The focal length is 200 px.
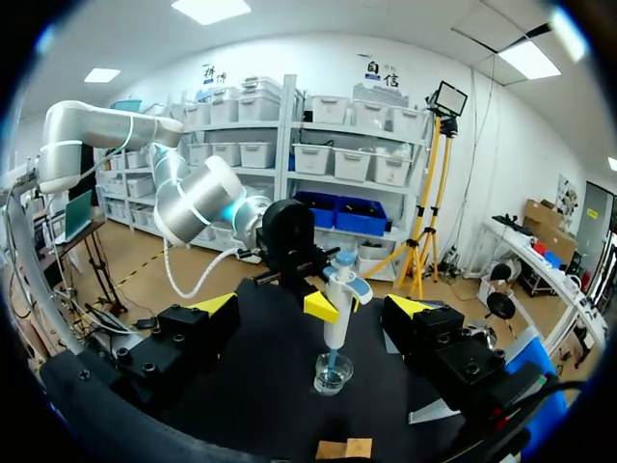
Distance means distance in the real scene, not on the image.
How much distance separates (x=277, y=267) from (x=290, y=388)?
0.27 m

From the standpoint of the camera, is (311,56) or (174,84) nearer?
(311,56)

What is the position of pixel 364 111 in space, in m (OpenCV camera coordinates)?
(0.406, -0.888, 1.376)

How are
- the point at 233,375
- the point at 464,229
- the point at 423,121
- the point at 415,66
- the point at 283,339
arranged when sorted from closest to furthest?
the point at 233,375 < the point at 283,339 < the point at 423,121 < the point at 415,66 < the point at 464,229

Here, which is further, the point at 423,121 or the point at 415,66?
the point at 415,66

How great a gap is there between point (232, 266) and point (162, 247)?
110.2cm

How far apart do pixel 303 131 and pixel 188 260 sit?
1829 millimetres

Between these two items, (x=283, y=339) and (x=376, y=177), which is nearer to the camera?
(x=283, y=339)

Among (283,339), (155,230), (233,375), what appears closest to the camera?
(233,375)

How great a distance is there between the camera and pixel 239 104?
58.56 inches

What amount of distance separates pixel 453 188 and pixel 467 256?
0.97 meters

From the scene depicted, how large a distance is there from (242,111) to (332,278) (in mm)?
1804

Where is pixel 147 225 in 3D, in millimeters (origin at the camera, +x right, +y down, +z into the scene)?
(-2421, -1, 2245)

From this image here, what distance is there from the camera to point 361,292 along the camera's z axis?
185 millimetres

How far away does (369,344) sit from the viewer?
0.42 metres

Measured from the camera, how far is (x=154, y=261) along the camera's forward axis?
174.1 cm

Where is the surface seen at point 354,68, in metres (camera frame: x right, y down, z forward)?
(0.437, -1.647, 1.649)

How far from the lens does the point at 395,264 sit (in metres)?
1.96

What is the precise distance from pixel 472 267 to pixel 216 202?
300.6cm

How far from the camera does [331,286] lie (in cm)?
20.1

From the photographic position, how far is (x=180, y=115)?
1589 mm

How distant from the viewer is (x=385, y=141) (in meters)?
1.76

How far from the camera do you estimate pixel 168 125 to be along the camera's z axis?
0.42m
